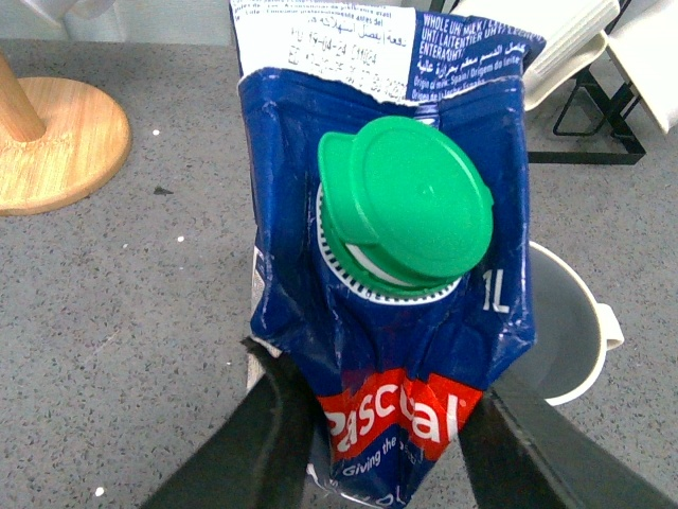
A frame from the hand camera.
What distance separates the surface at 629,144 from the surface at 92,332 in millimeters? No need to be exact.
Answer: 494 mm
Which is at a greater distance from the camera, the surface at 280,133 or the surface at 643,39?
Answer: the surface at 643,39
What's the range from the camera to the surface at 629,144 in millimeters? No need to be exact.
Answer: 419 mm
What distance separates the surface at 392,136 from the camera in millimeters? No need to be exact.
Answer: 68 mm
